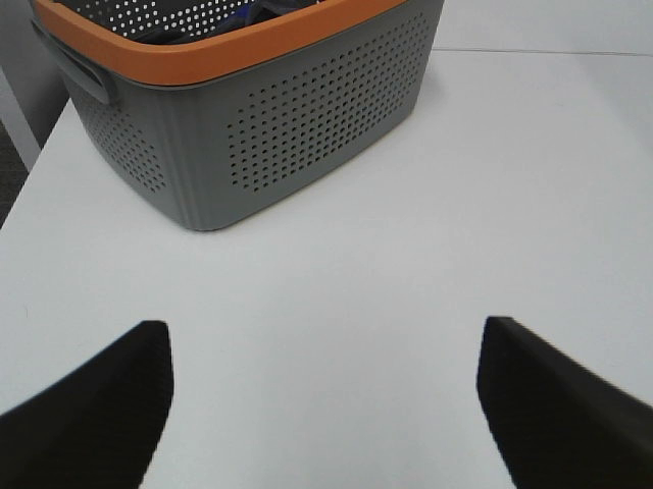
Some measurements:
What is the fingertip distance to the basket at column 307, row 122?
About 344 mm straight-line.
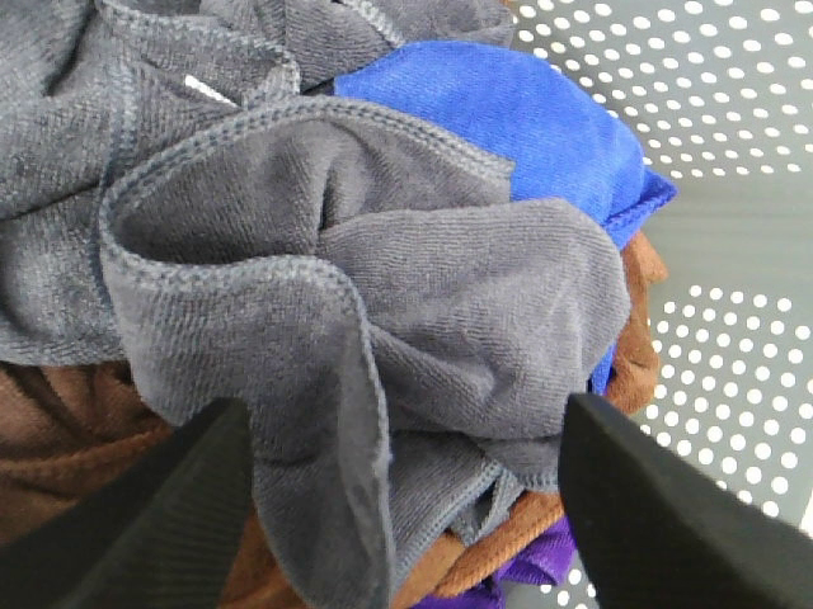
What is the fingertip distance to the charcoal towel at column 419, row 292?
About 77 mm straight-line.
